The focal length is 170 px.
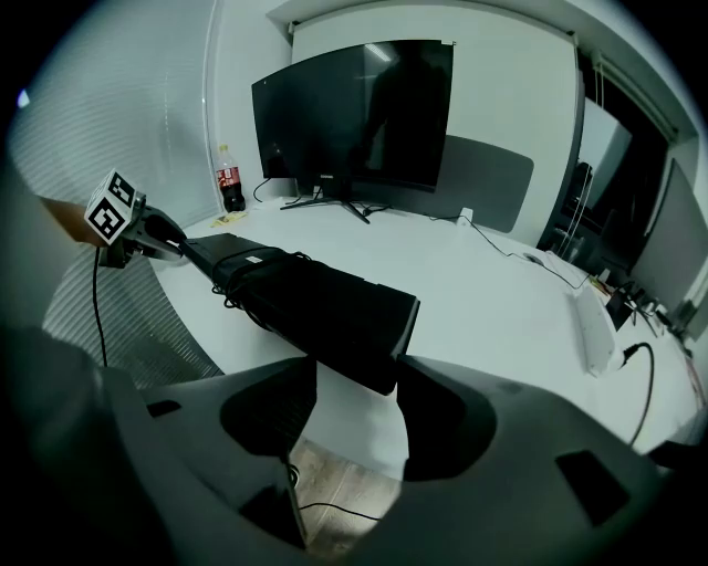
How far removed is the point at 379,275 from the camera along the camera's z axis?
257 mm

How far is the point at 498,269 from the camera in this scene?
288 mm

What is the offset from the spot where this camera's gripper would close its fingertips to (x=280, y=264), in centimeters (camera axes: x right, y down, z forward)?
(-7.1, -6.7, 5.8)

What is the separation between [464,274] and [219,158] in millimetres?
806

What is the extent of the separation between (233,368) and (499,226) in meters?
0.69

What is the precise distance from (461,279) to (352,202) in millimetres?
489

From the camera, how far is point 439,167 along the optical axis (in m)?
0.32

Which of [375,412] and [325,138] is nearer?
[375,412]

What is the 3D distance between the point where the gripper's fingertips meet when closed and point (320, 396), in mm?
65

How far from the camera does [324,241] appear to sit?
0.34 m

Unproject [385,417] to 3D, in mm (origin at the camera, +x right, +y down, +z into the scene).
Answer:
(25, 119, 119)

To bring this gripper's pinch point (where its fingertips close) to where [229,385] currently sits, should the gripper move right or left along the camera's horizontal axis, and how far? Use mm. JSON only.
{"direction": "left", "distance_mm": 43}

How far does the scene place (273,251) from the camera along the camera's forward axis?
189 mm

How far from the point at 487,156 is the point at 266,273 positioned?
22.95 inches

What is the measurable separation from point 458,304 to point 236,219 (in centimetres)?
64.8

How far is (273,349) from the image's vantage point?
162mm

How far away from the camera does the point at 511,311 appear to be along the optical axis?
0.650 ft

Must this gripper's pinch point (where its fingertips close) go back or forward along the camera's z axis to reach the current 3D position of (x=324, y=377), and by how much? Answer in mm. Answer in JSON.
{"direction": "forward", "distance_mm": 41}

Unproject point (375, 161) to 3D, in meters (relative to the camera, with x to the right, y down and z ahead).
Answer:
(0.049, -0.300, 0.380)

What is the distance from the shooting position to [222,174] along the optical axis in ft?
1.43

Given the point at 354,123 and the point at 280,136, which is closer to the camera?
the point at 354,123

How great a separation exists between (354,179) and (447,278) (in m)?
0.36

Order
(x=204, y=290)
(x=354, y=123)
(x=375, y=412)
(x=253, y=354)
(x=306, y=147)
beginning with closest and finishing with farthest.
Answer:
1. (x=375, y=412)
2. (x=253, y=354)
3. (x=204, y=290)
4. (x=354, y=123)
5. (x=306, y=147)

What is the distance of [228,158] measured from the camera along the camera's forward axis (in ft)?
1.43

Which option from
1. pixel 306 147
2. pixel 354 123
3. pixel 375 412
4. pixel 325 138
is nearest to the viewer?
pixel 375 412

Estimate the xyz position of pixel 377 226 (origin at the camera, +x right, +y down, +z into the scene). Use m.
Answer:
(0.055, -0.136, 0.421)
